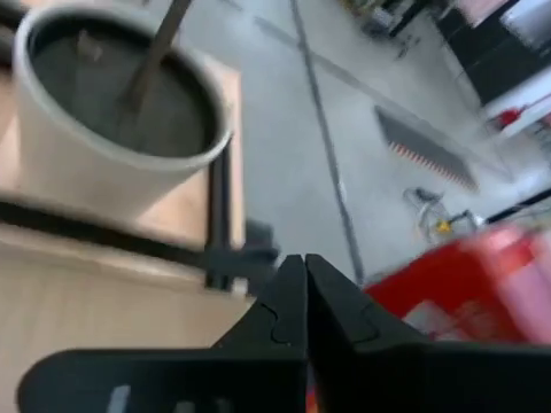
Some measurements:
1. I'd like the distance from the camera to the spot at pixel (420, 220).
260.7 centimeters
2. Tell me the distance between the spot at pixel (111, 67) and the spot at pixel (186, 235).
16.5 centimeters
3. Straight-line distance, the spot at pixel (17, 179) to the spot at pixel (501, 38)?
617.3 centimeters
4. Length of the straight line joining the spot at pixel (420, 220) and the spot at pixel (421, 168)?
68.8 centimeters
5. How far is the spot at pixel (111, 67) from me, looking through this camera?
24.8 centimeters
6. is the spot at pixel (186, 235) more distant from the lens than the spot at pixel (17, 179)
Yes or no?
Yes
